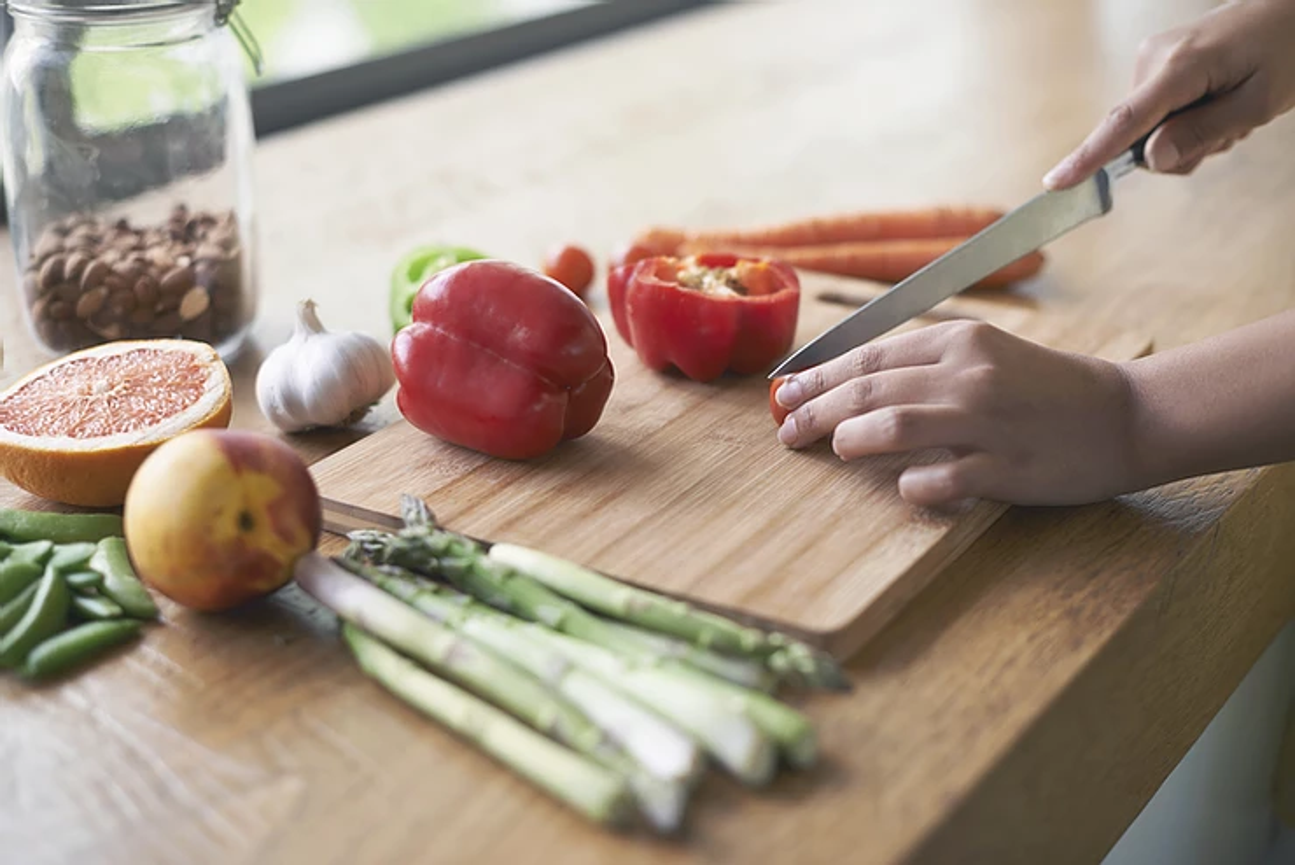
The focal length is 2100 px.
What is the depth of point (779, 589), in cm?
76.9
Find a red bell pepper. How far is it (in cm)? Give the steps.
Pixel: (501, 361)
Edge pixels: (398, 333), (609, 391)
Size in pixels = √((609 − 398)² + (391 − 333)²) = 219 px
Actual size ≈ 9.0 cm
Distance = focal length × actual size / size in pixels = 2100 × 9.0 / 219 = 86.3 cm
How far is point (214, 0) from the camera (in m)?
0.946
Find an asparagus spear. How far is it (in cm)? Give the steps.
Pixel: (650, 608)
Edge pixels: (401, 513), (846, 682)
Size in pixels = √((846 − 401)² + (682 − 513)²) = 476 px
Actual size ≈ 16.8 cm
Distance = focal length × actual size / size in pixels = 2100 × 16.8 / 476 = 74.1 cm
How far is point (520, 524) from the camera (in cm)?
81.9
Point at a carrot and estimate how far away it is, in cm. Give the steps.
Pixel: (872, 260)
Edge pixels: (679, 249), (1040, 267)
Size in pixels = √((1040 − 679)² + (267 − 249)²) = 361 px
Actual size ≈ 18.9 cm
Distance = focal length × actual size / size in pixels = 2100 × 18.9 / 361 = 109.9 cm
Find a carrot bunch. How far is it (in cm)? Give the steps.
Pixel: (851, 242)
Edge pixels: (634, 242), (1040, 253)
Size in pixels = √((1040 − 634)² + (253 − 242)²) = 406 px
Actual size ≈ 21.7 cm
Distance = focal length × actual size / size in pixels = 2100 × 21.7 / 406 = 112.2 cm
